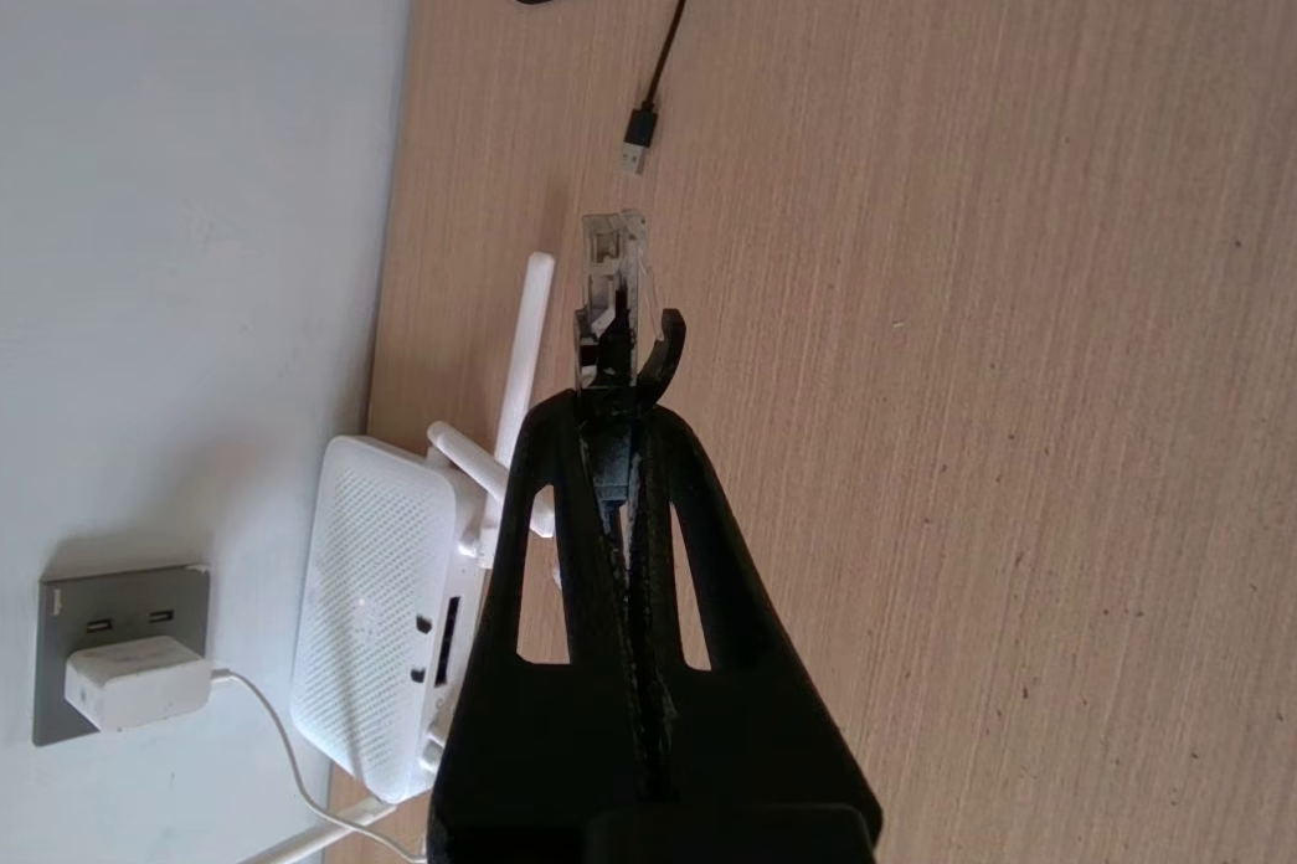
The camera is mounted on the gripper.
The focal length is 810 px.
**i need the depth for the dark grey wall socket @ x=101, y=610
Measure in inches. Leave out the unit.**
16.6

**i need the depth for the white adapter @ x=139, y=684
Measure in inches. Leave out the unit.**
16.3

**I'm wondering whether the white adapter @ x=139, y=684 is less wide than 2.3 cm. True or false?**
False.

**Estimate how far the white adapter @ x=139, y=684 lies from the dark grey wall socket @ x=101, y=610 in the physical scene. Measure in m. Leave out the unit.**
0.044

